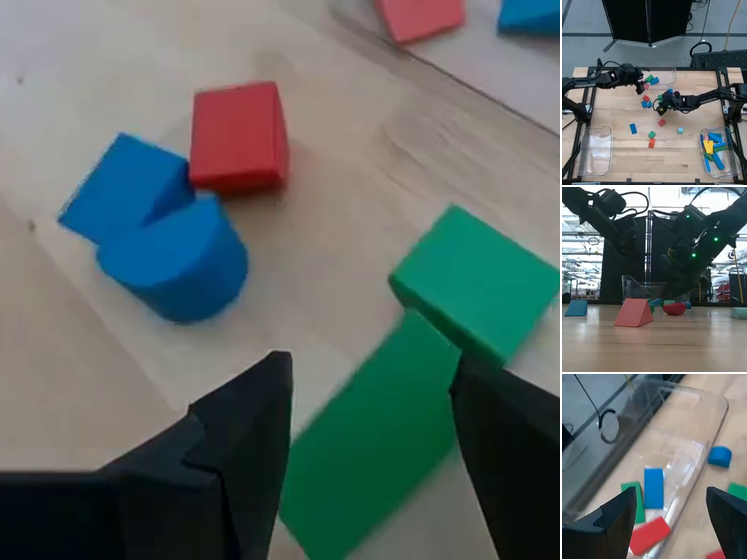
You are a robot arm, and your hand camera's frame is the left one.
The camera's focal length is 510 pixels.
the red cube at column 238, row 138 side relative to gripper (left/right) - left
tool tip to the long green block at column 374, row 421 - 2.5cm
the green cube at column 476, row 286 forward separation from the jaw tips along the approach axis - 2.8cm
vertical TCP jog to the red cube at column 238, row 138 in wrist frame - 4.1cm up
